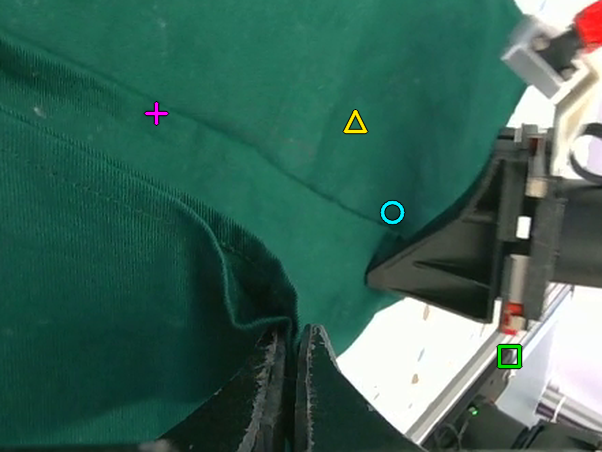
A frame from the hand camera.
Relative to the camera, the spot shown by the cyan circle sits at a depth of 32.6 centimetres.
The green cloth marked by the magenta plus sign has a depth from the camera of 19.0 centimetres.
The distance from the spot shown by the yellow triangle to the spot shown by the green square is 45.5 centimetres.
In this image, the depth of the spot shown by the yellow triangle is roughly 27.2 centimetres.
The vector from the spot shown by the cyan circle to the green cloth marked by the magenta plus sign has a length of 17.6 centimetres.
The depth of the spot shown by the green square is 61.2 centimetres.
